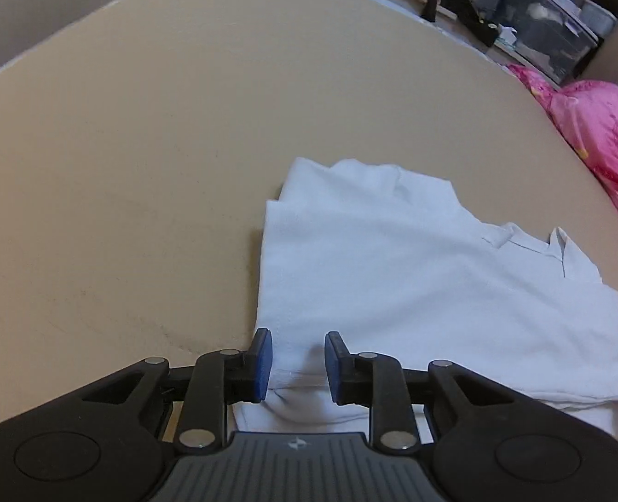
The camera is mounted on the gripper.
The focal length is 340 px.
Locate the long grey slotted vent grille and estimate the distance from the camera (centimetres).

not visible

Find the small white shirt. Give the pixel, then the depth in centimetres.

<401, 280>, 20.3 cm

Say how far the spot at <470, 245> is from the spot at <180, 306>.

about 21.4 cm

